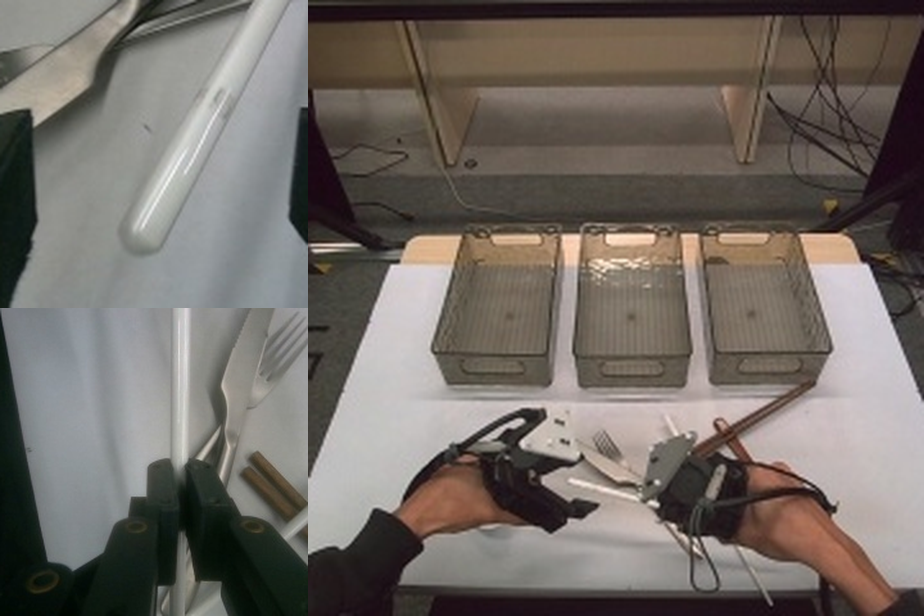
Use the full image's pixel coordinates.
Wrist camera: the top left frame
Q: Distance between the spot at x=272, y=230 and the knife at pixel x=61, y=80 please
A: ~3.4 in
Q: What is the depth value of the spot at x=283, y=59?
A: 7.5 in from the camera.
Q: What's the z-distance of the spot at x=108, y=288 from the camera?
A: The camera is 6.6 in from the spot at x=108, y=288.
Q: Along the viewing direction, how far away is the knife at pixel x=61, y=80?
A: Around 6.8 in.
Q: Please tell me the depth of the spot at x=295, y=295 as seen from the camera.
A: 6.7 in, roughly.
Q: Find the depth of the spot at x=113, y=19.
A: Close to 7.2 in.
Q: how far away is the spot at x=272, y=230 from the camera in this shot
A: That's 6.9 in.
